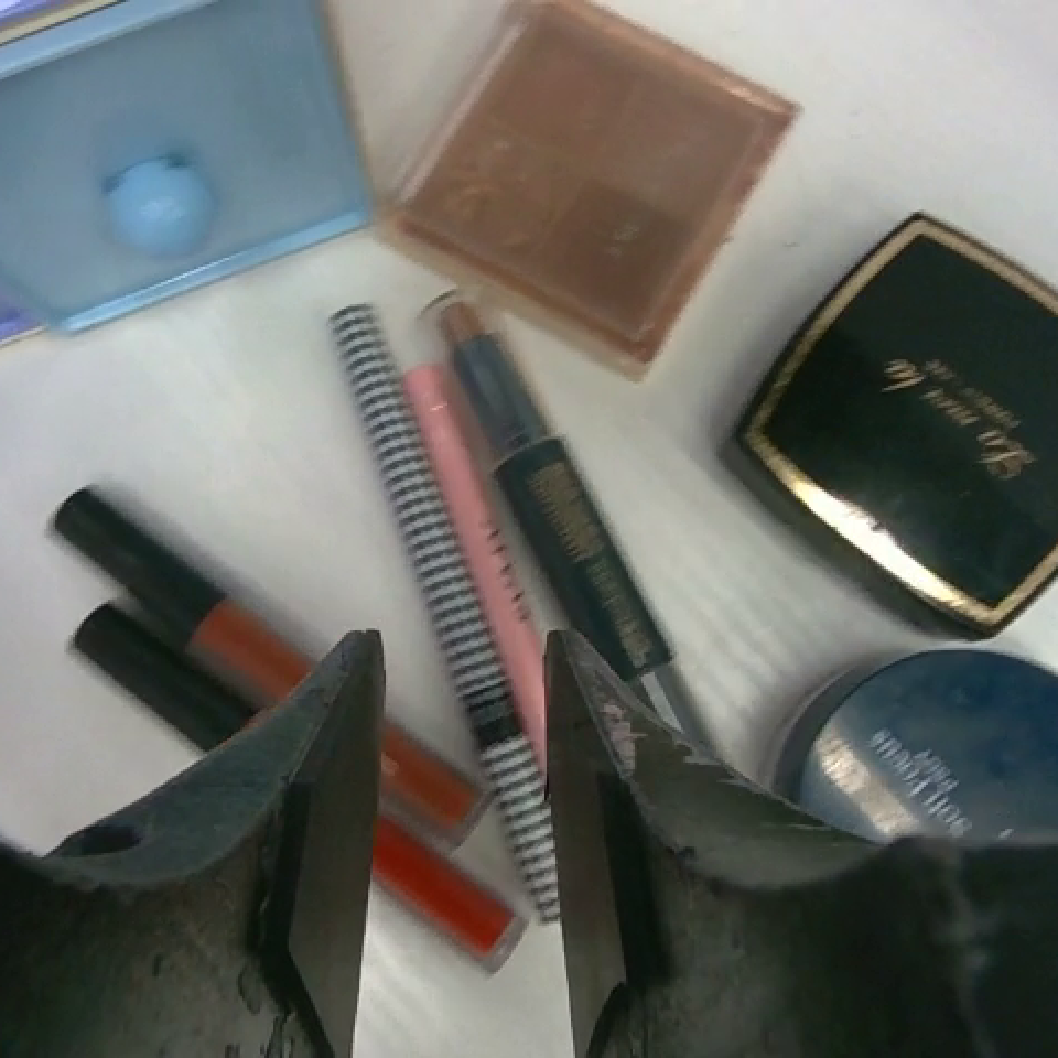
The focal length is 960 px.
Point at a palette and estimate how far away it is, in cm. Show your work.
Position in the image: (574, 192)
Edges: (460, 101), (720, 242)
Apparent span = sqrt((720 - 460)**2 + (242 - 101)**2) = 296 px
True span ~ 6.5 cm
Depth = focal length * true span / apparent span = 960 * 6.5 / 296 = 21.1 cm
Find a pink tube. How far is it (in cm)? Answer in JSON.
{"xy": [457, 479], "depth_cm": 19.5}
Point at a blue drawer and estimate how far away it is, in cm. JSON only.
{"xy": [120, 155], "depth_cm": 16.2}
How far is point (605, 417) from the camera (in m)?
0.20
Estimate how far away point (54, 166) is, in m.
0.16
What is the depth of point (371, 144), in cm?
21.3
